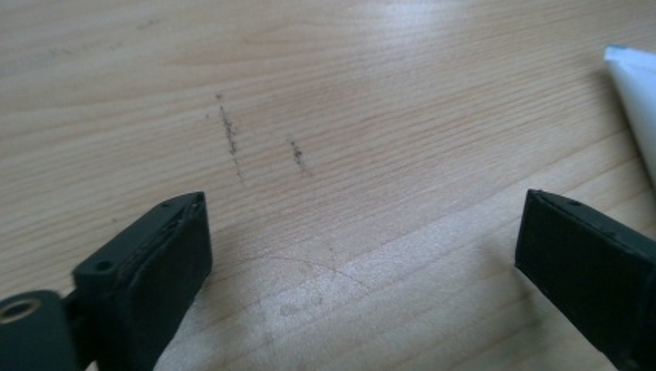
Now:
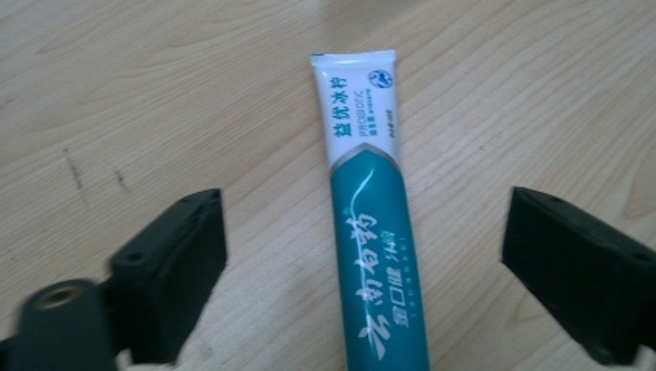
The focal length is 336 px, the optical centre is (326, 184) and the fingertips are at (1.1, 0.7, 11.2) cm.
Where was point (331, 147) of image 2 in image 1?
out of view
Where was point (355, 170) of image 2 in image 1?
out of view
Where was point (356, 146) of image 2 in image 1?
out of view
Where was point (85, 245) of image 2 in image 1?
[234, 238]
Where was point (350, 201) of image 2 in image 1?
out of view
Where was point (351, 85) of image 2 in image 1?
out of view
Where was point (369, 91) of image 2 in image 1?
out of view
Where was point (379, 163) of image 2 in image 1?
out of view
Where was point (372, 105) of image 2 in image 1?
out of view
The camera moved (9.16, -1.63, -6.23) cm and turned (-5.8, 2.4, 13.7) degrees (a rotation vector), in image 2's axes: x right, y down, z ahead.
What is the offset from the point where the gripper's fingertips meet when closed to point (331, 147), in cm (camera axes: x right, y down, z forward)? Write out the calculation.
Same point in image 1: out of view, so can't triangulate
Estimated depth ≈ 15.6 cm
Right of the camera = (x − centre x) × depth ÷ focal length = (331 − 326) × 15.6 ÷ 336 = 0.2 cm
Down from the camera = (y − centre y) × depth ÷ focal length = (147 − 184) × 15.6 ÷ 336 = -1.7 cm
Offset = (right, down, depth) − fingertips = (0.2, -1.7, 15.6) − (1.1, 0.7, 11.2) = (-0.9, -2.4, 4.4) cm
Between the fingers? no
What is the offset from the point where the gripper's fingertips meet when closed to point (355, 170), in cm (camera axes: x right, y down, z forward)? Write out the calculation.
Same point in image 1: out of view, so can't triangulate
Estimated depth ≈ 14.7 cm
Right of the camera = (x − centre x) × depth ÷ focal length = (355 − 326) × 14.7 ÷ 336 = 1.3 cm
Down from the camera = (y − centre y) × depth ÷ focal length = (170 − 184) × 14.7 ÷ 336 = -0.6 cm
Offset = (right, down, depth) − fingertips = (1.3, -0.6, 14.7) − (1.1, 0.7, 11.2) = (0.2, -1.3, 3.5) cm
Between the fingers? no
